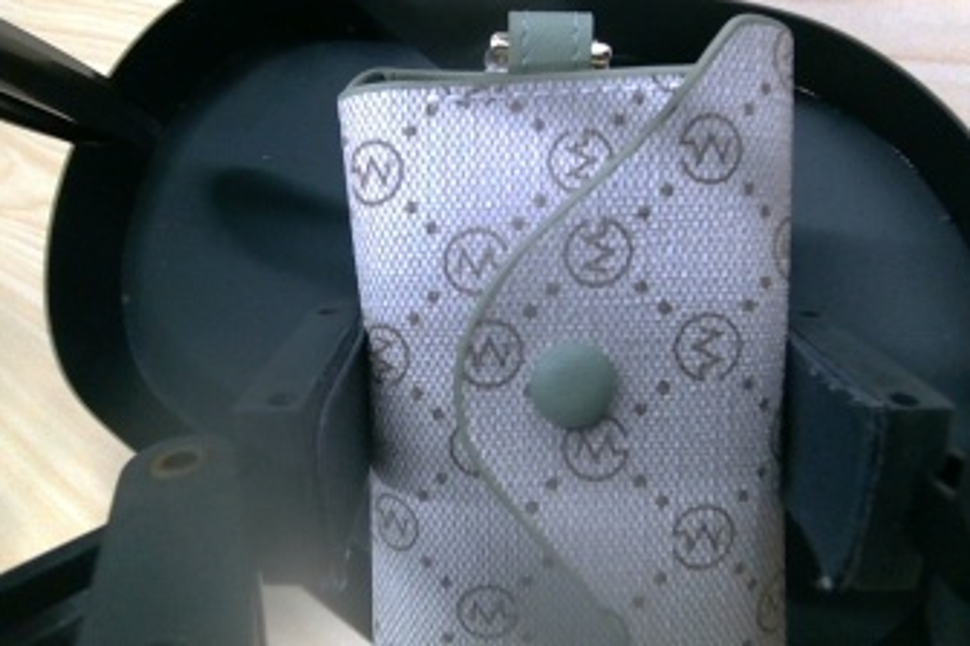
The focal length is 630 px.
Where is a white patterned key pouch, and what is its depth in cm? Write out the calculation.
Position in the image: (570, 197)
Edges: (368, 331), (783, 331)
Span in the image = 783 - 368 = 415 px
Actual span: about 5.4 cm
Distance from the camera = focal length * actual span / span in the image = 630 * 5.4 / 415 = 8.2 cm
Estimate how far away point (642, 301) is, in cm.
7.6
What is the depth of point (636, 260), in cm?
7.5
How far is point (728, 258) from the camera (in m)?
0.075
